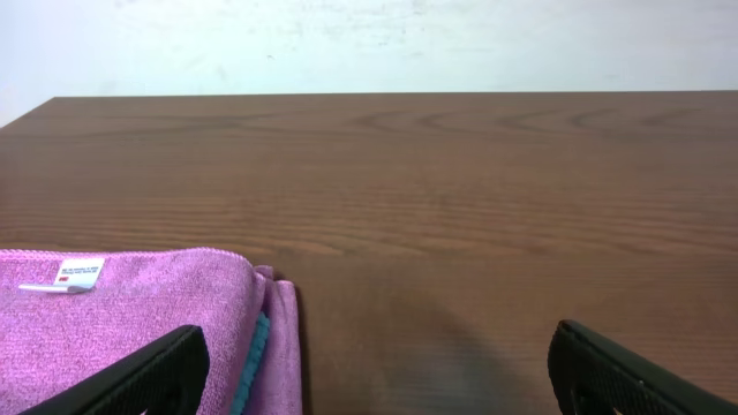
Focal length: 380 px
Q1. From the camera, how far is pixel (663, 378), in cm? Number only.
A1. 6.3

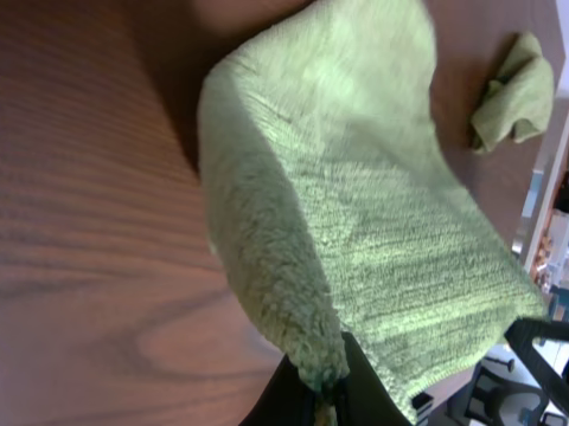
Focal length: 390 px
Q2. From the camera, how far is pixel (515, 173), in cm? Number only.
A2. 72.9

